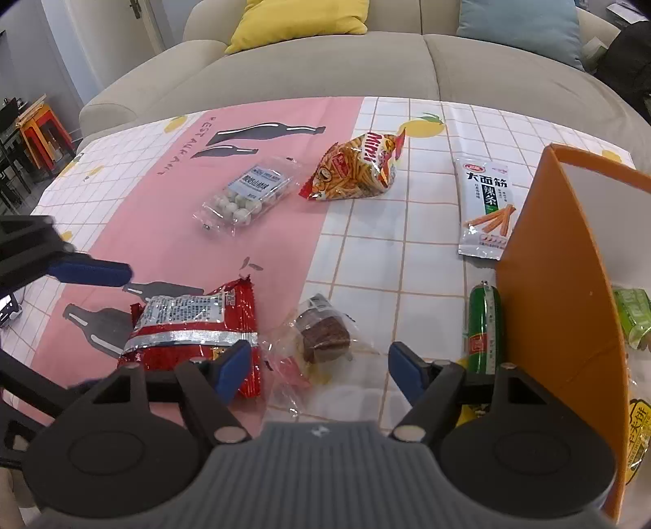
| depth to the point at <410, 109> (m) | 0.38 |
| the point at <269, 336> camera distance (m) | 0.20 |
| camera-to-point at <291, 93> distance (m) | 0.47 |
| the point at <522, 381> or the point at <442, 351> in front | point at <522, 381> |
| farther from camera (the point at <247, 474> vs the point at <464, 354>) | point at <464, 354> |
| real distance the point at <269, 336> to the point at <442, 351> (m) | 0.12 |
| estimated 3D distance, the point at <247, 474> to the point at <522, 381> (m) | 0.08 |
